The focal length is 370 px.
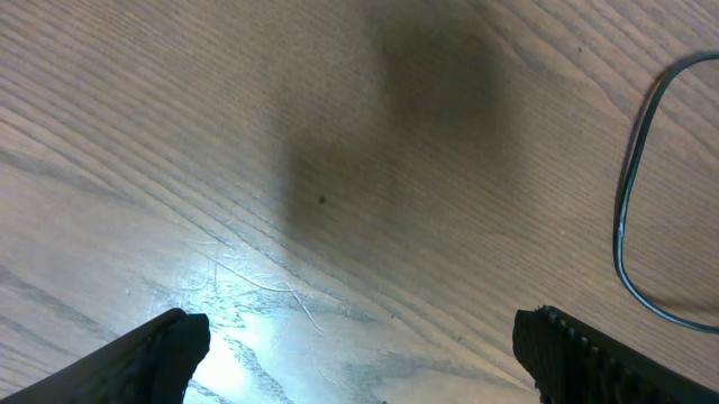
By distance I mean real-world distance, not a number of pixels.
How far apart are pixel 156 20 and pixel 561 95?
24.0 centimetres

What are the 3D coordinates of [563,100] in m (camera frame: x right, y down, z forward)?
(0.126, -0.064, 0.227)

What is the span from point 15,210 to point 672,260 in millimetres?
388

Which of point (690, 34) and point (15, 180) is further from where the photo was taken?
point (690, 34)

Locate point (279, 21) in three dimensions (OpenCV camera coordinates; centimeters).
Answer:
(-4.7, -10.2, 20.4)

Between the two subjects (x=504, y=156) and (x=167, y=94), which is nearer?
(x=167, y=94)

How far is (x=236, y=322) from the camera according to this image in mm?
200

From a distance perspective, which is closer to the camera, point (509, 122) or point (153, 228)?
point (153, 228)

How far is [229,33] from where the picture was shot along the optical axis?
0.200m

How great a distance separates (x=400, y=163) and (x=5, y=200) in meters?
0.209

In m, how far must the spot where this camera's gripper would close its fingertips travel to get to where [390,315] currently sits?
0.122

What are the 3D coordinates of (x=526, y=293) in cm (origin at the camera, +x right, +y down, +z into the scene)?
(10.0, 5.6, 22.3)

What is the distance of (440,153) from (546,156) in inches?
2.70

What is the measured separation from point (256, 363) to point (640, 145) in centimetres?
27.3

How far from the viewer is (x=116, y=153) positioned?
19.2 centimetres

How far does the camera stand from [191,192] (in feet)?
0.648

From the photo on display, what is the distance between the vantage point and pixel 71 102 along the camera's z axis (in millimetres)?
190

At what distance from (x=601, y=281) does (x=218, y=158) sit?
0.802 ft

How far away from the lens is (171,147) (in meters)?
0.196

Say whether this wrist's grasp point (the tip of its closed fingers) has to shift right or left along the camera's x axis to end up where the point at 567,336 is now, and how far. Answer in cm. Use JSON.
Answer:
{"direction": "right", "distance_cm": 4.5}

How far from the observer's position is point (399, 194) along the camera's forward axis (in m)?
0.212

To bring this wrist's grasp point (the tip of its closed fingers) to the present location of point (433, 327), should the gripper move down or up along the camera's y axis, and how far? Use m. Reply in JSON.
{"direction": "down", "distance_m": 0.040}

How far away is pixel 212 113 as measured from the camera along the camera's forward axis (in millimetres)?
199

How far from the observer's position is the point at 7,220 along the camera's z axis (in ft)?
0.609

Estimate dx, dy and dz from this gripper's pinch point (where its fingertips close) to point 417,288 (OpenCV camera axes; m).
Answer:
(0.033, 0.017, 0.119)
